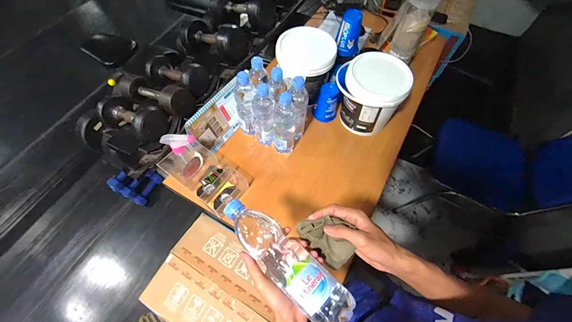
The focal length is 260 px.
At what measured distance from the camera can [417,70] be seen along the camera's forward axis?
1.23m

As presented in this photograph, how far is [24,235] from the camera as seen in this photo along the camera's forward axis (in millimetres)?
1766

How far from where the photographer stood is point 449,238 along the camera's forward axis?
157.3cm

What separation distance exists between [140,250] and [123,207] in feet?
1.73

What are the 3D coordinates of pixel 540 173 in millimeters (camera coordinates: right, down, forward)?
(1299, 66, 1342)

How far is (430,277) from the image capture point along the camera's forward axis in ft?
1.21

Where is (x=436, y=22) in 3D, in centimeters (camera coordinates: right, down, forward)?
(76.5, -70.4, 133.5)

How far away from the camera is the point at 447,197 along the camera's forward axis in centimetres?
130.4

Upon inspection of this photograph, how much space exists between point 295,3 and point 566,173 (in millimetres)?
1543

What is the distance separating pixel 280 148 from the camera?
843 mm

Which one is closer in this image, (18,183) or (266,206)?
(266,206)

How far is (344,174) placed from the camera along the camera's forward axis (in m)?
0.84

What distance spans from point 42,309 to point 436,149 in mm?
2460

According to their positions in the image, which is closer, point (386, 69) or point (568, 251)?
point (386, 69)

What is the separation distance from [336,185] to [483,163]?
47.61 inches

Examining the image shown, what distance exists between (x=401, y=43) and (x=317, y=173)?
1.978ft

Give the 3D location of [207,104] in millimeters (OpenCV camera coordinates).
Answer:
(-245, -176, 816)

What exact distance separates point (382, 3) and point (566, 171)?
4.023ft

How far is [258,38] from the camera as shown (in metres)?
1.14

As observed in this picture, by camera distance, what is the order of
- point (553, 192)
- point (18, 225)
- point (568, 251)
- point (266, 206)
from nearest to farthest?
point (266, 206)
point (568, 251)
point (553, 192)
point (18, 225)

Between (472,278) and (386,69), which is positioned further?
(472,278)

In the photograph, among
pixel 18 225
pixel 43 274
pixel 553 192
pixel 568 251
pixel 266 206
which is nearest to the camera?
pixel 266 206

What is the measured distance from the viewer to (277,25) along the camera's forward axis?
3.950ft
